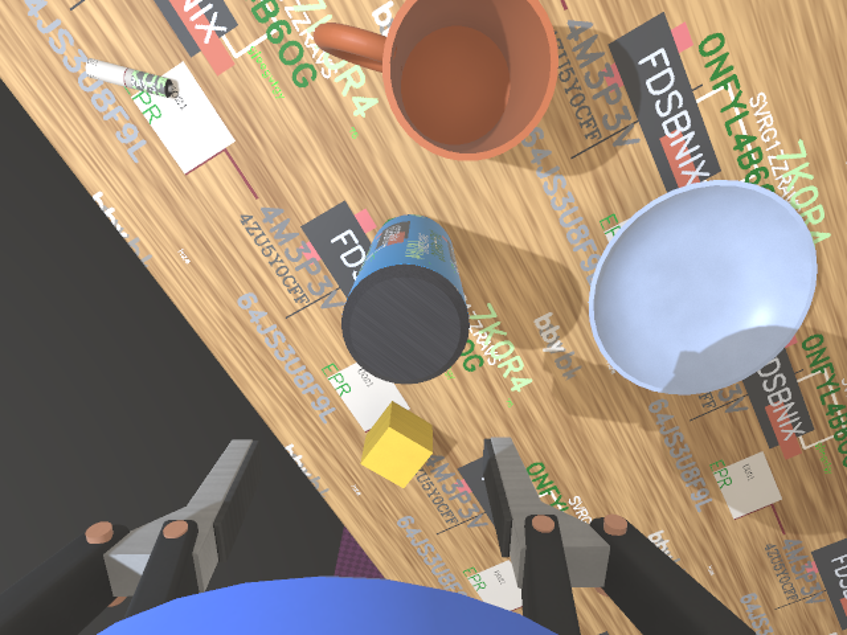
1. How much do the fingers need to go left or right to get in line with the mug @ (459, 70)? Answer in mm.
I'd say 41mm to the right.
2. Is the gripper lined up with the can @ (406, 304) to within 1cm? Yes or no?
no
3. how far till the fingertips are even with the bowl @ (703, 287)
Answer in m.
Around 0.200m forward.
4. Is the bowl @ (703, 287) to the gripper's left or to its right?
The answer is right.
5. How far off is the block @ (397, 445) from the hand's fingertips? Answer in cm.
21.0cm in a straight line.
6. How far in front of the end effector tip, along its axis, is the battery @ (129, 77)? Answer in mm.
Close to 205mm.
